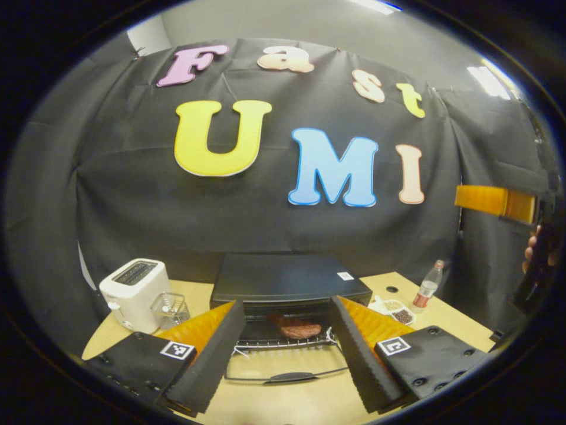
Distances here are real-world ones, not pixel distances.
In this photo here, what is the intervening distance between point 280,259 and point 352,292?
0.770 ft

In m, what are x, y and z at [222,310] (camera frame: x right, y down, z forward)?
(-0.046, 0.084, 0.120)

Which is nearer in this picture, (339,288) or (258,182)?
(339,288)

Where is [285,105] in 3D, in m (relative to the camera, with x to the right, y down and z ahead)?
(0.008, -0.441, 0.587)

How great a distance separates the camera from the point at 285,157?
0.62m

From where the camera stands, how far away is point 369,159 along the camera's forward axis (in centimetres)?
66.3

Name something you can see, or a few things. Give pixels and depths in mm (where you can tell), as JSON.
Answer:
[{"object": "plastic bottle", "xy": [427, 287], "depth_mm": 406}, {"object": "door handle", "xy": [292, 376]}, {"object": "small clear container", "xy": [170, 309]}, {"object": "brown patty", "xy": [297, 327], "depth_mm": 360}, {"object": "wooden counter", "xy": [280, 407]}]

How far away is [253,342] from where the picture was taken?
35.2 centimetres

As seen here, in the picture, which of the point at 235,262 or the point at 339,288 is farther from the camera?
the point at 235,262

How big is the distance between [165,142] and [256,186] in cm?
38.5

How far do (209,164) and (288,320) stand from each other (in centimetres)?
57.7

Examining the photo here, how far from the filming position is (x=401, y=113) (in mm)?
645

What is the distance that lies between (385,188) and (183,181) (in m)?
0.78

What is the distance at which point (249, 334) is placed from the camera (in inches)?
14.98

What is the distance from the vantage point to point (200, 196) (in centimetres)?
59.1

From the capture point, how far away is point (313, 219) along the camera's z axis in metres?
0.67

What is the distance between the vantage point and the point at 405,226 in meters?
0.75

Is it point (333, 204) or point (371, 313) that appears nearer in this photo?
point (371, 313)
